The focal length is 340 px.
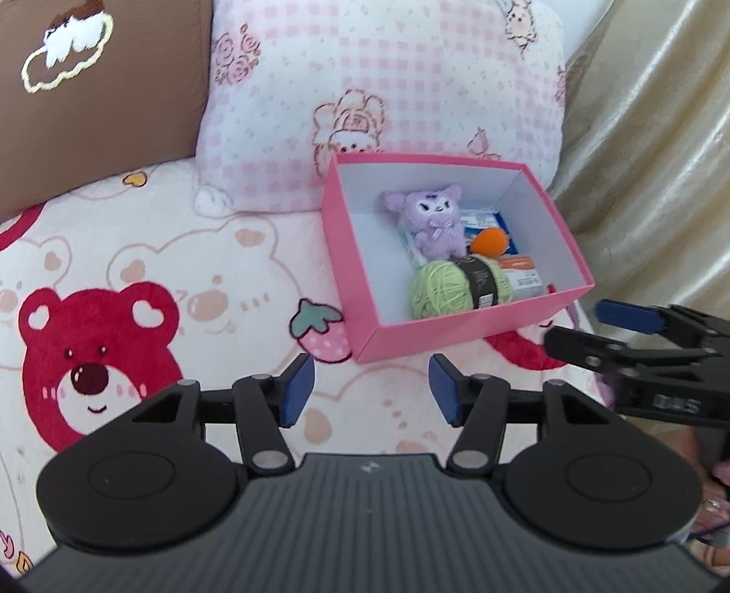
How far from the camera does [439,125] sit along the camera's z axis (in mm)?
443

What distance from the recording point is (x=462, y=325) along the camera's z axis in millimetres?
320

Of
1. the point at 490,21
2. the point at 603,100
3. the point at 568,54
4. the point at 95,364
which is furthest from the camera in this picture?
the point at 568,54

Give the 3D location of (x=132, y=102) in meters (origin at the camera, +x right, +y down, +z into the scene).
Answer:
(-0.297, -0.226, 0.309)

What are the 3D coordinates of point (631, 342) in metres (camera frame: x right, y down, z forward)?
(0.561, 0.132, 0.559)

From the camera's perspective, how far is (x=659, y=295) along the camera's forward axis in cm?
49.0

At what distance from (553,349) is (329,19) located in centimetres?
42.1

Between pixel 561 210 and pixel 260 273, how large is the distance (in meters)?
0.78

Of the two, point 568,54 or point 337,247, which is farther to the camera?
point 568,54

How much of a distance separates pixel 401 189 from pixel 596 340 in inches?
13.14

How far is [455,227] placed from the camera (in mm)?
413

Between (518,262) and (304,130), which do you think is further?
(518,262)

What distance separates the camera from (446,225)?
40.6cm

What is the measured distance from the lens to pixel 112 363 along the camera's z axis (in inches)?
11.13

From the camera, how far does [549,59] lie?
43.9 centimetres

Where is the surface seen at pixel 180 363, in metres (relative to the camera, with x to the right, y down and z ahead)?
(-0.196, 0.086, 0.311)

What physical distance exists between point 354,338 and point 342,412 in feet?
0.25

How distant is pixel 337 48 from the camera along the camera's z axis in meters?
0.35

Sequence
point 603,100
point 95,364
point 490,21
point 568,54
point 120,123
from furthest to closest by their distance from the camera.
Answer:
point 568,54, point 603,100, point 490,21, point 120,123, point 95,364

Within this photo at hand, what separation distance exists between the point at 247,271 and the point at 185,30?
0.32 m

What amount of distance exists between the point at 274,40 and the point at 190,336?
1.160 feet

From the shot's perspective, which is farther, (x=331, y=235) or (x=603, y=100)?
(x=603, y=100)

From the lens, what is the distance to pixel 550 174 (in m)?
0.56
